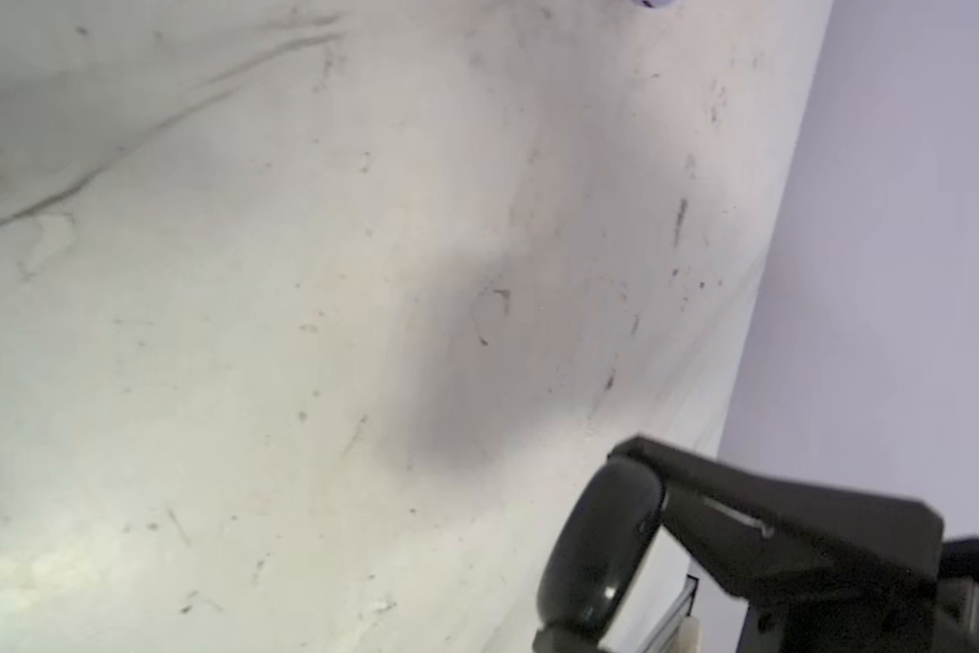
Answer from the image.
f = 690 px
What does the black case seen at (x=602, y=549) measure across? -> It's about 20 mm across.
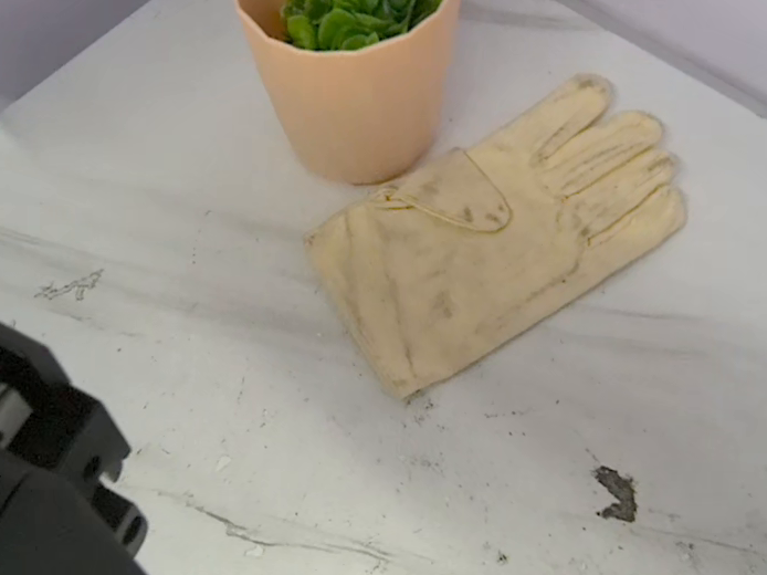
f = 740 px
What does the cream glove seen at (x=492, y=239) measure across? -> It's about 129 mm across.
